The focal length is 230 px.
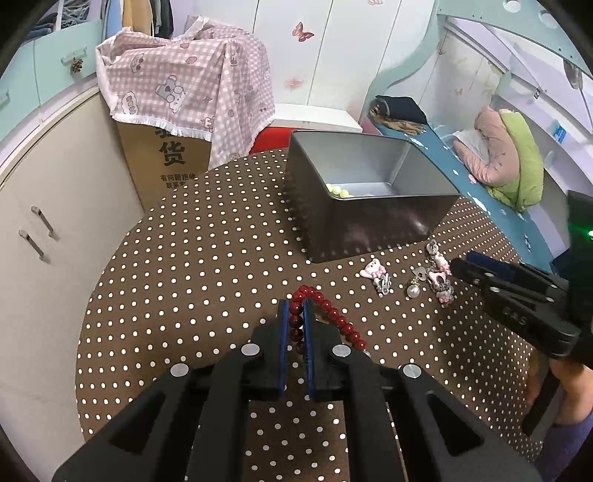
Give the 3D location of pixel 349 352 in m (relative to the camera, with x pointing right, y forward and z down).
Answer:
(0.018, 0.074, 0.037)

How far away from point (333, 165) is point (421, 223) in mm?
106

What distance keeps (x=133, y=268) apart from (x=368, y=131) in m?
1.496

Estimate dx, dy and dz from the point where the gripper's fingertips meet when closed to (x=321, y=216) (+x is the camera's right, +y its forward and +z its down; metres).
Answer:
(0.016, 0.018, -0.056)

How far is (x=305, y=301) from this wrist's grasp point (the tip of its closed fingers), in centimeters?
1.4

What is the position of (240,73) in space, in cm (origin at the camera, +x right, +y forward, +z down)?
(-18.4, 56.4, -56.3)

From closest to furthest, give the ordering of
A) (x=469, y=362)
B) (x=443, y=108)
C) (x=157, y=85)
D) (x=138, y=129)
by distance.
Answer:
(x=469, y=362) → (x=157, y=85) → (x=138, y=129) → (x=443, y=108)

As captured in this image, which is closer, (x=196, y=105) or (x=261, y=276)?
(x=261, y=276)

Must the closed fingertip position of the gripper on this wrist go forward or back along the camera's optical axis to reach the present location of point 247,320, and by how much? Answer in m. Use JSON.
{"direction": "forward", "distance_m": 0.019}

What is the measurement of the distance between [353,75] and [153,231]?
151.8 cm

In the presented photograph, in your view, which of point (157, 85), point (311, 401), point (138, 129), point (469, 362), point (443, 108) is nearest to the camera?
point (311, 401)

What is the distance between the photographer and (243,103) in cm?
67.3

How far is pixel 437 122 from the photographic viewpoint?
1.377 m

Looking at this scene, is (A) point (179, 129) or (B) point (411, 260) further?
(A) point (179, 129)

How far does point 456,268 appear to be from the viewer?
0.178 m

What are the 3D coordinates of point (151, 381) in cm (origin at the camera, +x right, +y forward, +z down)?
(-9.6, 11.0, 8.7)

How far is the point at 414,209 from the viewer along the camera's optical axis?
163 millimetres

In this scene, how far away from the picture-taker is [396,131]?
115.0 centimetres

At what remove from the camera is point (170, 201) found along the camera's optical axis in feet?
0.660

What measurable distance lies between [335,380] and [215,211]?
18.3cm

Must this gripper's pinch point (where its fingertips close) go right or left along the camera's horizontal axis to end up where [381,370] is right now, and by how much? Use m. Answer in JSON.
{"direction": "right", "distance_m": 0.029}

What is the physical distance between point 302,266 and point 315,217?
0.044m

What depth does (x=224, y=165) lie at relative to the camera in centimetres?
24.7

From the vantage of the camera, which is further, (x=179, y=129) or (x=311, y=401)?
(x=179, y=129)

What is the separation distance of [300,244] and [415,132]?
1.434m

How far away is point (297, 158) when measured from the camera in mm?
173

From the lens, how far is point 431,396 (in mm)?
49
